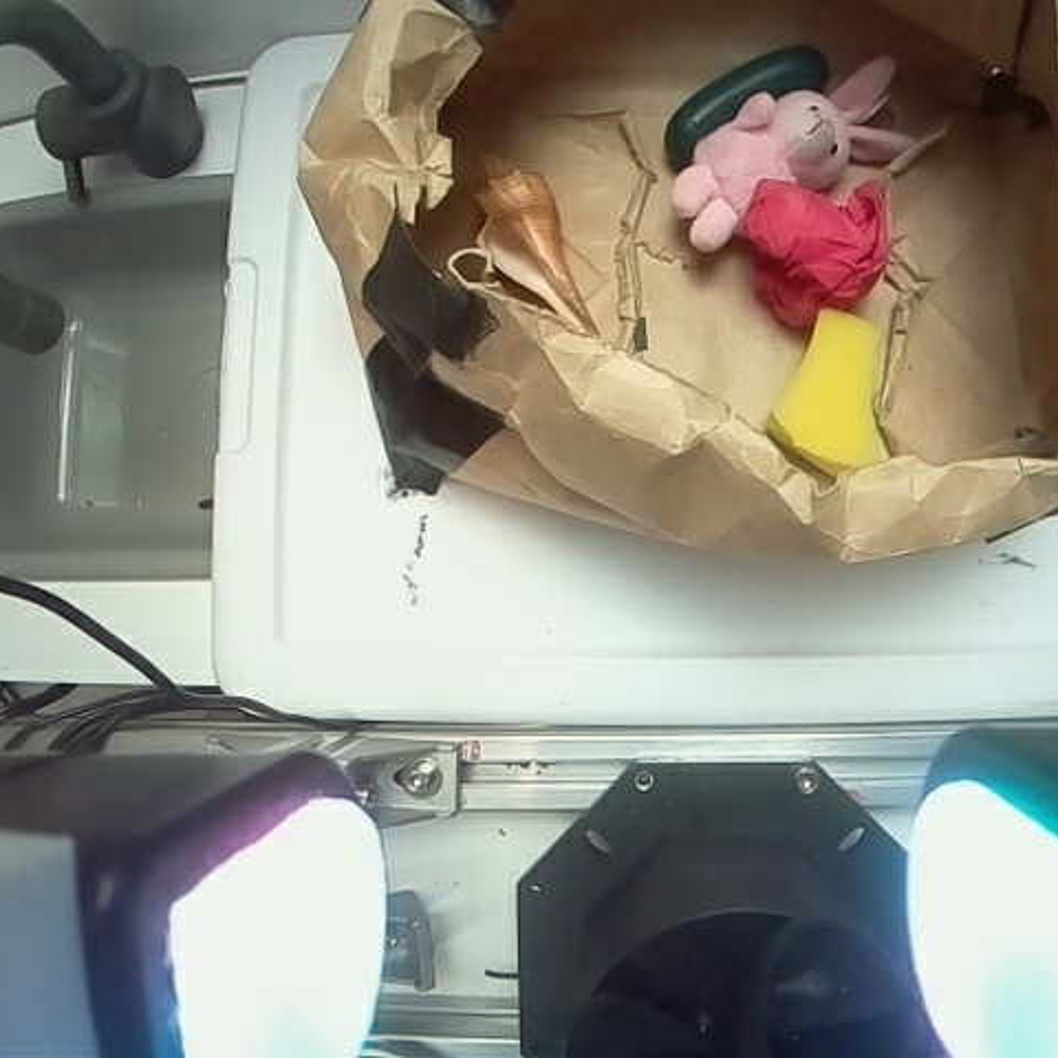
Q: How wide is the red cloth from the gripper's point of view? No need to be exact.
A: Approx. 5 centimeters
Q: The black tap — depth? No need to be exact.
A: Approx. 26 centimeters
